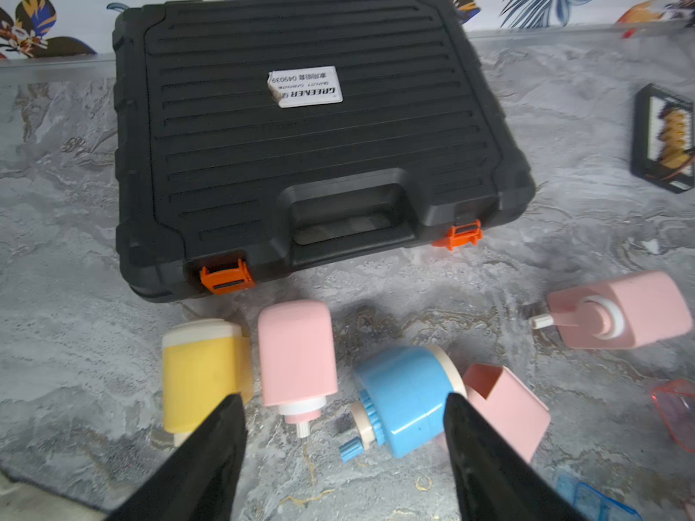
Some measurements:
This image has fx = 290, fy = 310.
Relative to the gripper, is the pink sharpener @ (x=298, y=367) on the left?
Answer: Yes
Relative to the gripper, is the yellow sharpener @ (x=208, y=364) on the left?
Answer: Yes
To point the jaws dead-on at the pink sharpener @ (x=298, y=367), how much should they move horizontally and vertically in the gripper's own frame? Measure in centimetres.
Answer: Left by 3.3cm, down by 7.3cm
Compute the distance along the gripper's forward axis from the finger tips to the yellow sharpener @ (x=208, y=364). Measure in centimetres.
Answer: Approximately 7.7cm
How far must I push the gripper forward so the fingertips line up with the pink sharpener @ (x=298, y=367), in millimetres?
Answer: Approximately 83mm
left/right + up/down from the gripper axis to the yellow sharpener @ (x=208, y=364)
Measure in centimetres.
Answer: Left by 9.1cm, down by 6.4cm
